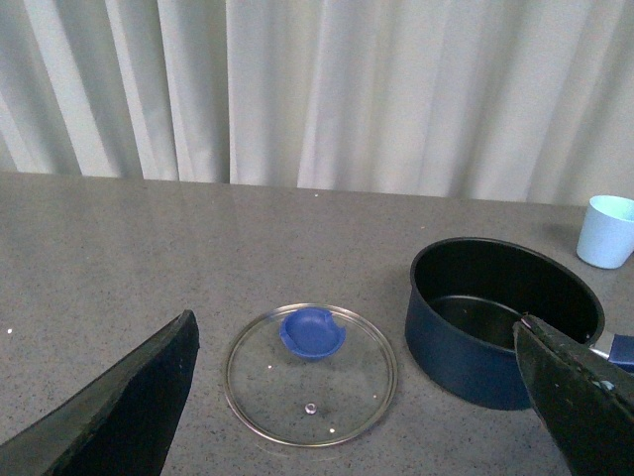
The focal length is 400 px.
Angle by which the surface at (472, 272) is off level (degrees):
87 deg
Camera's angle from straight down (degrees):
59 deg
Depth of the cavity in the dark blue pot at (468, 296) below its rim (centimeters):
8 cm
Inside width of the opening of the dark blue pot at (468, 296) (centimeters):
15 cm
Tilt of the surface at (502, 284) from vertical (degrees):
3 deg
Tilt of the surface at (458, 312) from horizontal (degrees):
3 deg
